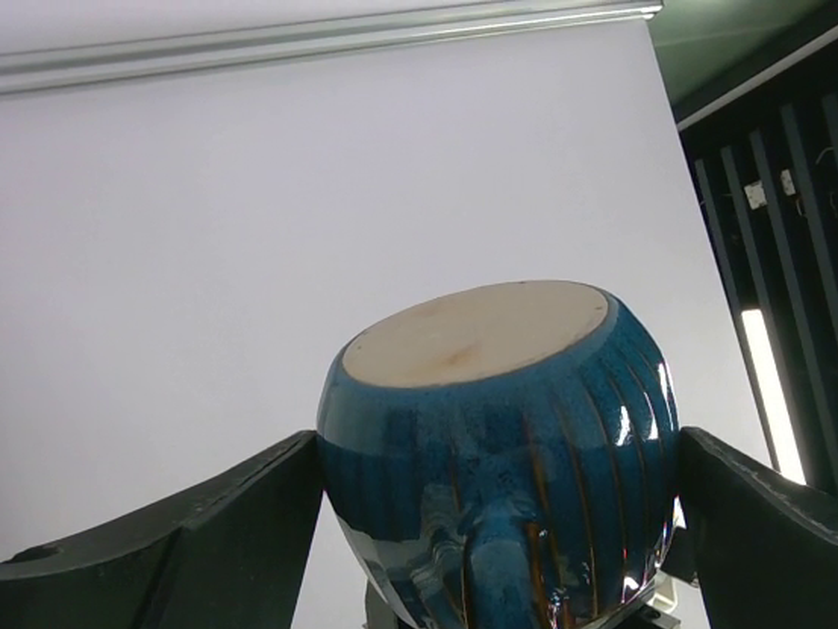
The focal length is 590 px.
- What is the fingertip distance to the small dark-blue handled cup located at x=496, y=423? No need to be exact.
- 4 cm
